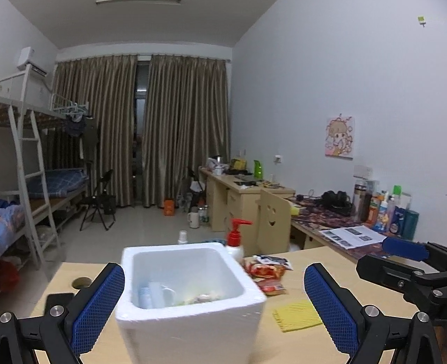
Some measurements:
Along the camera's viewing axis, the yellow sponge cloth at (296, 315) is thirty-seven centimetres out.
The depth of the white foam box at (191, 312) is twenty centimetres.
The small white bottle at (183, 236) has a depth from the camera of fifty centimetres.
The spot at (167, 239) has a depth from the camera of two hundred forty centimetres.
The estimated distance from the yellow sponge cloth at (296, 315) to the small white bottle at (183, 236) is thirty-two centimetres.
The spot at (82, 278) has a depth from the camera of forty-three centimetres.
